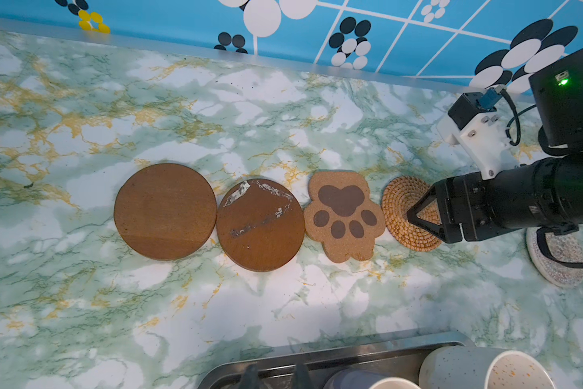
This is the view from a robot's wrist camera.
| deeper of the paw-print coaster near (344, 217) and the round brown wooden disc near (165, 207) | paw-print coaster |
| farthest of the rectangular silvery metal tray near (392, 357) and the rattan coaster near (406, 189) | rattan coaster |
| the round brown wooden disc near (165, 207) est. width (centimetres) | 10.9 |
